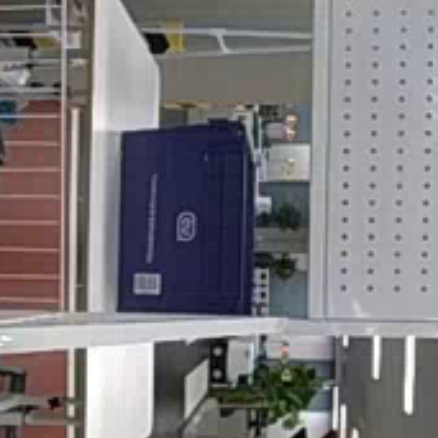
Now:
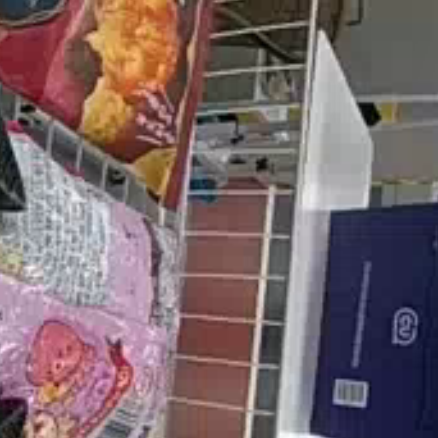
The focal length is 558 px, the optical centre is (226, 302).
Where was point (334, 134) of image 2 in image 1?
[120, 62]
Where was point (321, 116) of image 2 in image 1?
[106, 45]
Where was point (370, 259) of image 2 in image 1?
[156, 173]
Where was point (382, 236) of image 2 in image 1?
[164, 153]
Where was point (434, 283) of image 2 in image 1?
[206, 190]
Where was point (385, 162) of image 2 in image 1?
[180, 87]
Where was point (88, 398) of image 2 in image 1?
out of view
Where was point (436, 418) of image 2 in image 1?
[213, 296]
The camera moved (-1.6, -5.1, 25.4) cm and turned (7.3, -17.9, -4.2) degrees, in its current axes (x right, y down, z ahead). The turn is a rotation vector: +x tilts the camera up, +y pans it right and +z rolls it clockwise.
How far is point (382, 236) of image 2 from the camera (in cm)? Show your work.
Match in image 1: (164, 153)
Lens distortion: small
Corrected for the turn = (164, 153) rotated by (-7.3, 17.9, 4.2) degrees = (348, 228)
Disparity in x = 348 − 382 = -34 px
Pixels from centre = 348 − 226 = 122 px
Depth = (focal length × move right − pixels from centre × move ahead) ÷ disparity = (558 × (-1.6) − 122 × 25.4) ÷ (-34) = (-892.8 − 3098.8) ÷ (-34) = -3991.6 ÷ (-34) = 117.4 cm
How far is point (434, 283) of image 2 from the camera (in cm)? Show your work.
Match in image 1: (206, 190)
Lens distortion: small
Corrected for the turn = (206, 190) rotated by (-7.3, 17.9, 4.2) degrees = (389, 265)
Disparity in x = 389 − 434 = -45 px
Pixels from centre = 389 − 226 = 163 px
Depth = (focal length × move right − pixels from centre × move ahead) ÷ disparity = (558 × (-1.6) − 163 × 25.4) ÷ (-45) = (-892.8 − 4140.2) ÷ (-45) = -5033 ÷ (-45) = 111.8 cm
